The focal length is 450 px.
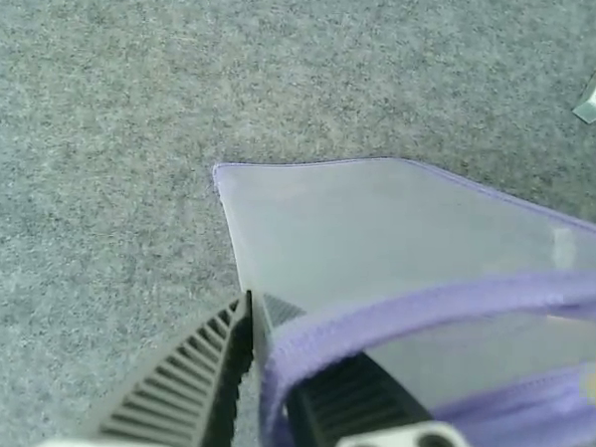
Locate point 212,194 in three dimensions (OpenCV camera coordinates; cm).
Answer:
(-5.4, -1.8, 28.5)

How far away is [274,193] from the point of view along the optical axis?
0.890 ft

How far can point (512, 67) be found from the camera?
33.1 centimetres

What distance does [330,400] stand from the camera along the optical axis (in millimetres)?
88

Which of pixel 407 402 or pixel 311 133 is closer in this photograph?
pixel 407 402

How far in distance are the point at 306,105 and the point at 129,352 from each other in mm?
193

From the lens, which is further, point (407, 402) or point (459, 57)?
point (459, 57)

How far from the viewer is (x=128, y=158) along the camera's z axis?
284 mm

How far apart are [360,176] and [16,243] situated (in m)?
0.21

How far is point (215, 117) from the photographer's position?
0.30m

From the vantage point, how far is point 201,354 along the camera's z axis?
0.10 metres

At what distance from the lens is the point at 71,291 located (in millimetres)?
263

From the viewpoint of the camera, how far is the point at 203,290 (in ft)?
0.89

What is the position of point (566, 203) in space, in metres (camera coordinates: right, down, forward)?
(0.183, -0.014, 0.311)

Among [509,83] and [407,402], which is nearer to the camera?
[407,402]

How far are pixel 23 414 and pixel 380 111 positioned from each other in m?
0.29

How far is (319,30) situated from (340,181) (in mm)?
119

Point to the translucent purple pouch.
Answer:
(372, 230)
